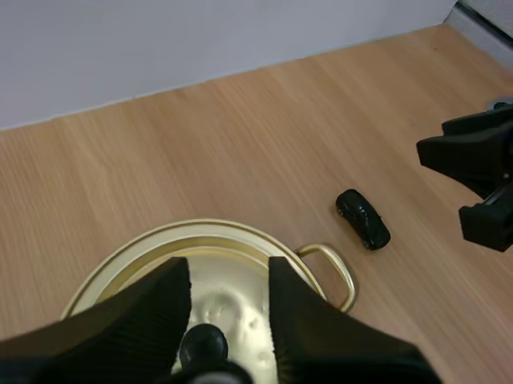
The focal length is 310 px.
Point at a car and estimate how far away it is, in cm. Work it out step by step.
Location: (362, 218)
Endpoints: (342, 193), (384, 246)
Span in pixels = sqrt((384 - 342)**2 + (246 - 193)**2) = 68 px
Real span ~ 6.7 cm
Depth = focal length * real span / span in pixels = 310 * 6.7 / 68 = 30.5 cm
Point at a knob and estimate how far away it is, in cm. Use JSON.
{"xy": [202, 345], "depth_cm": 17.1}
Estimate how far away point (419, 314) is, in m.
0.296
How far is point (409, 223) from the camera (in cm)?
34.8
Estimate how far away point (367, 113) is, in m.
0.431
